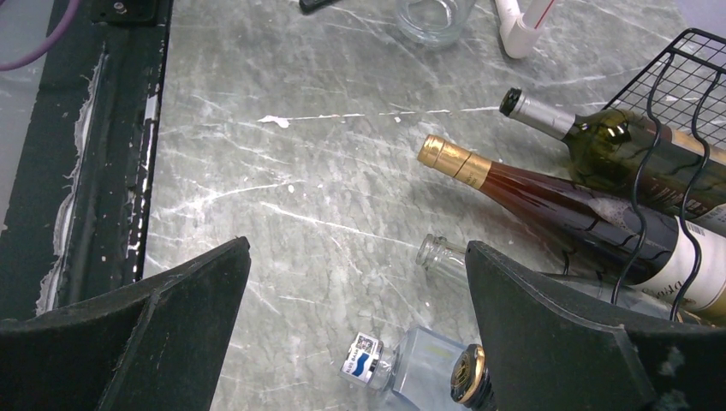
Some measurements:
Which way do you tap the wine bottle at (x=580, y=216), right or left in this view, to open the gap between it and the gold stopper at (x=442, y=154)? right
If the wine bottle at (x=580, y=216) had been mistakenly moved to exactly where the gold stopper is, which way would it need to go back in the image, left or right? right
